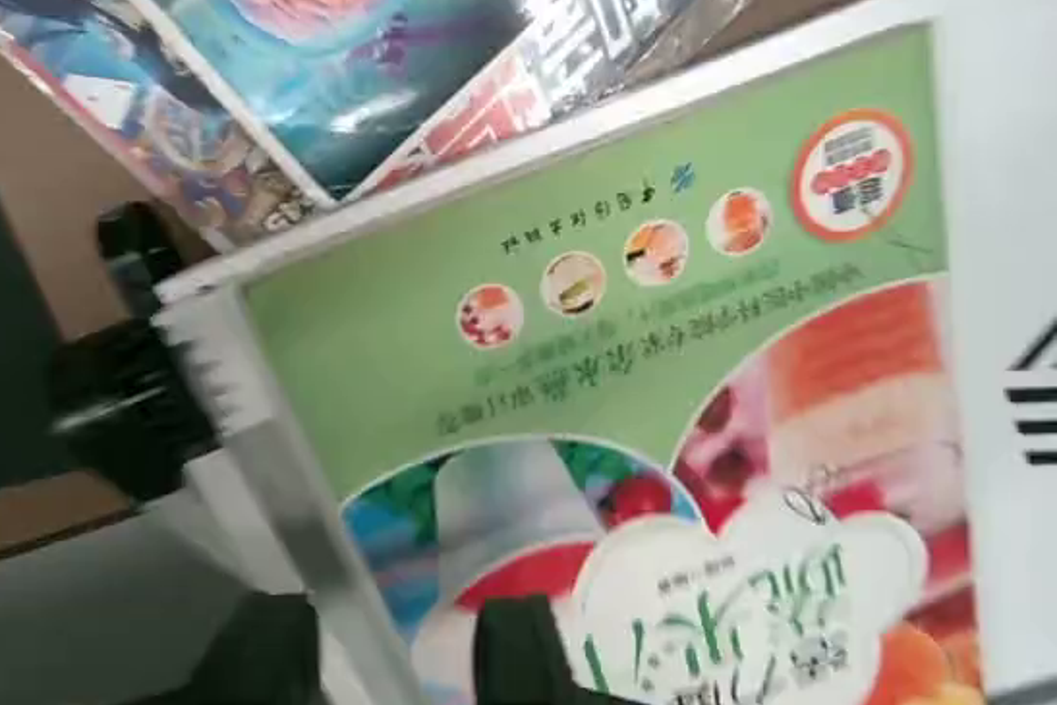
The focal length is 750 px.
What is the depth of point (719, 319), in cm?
19.0
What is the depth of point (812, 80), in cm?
17.3
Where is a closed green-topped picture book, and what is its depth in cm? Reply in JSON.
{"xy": [596, 288], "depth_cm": 18.4}
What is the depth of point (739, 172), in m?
0.180
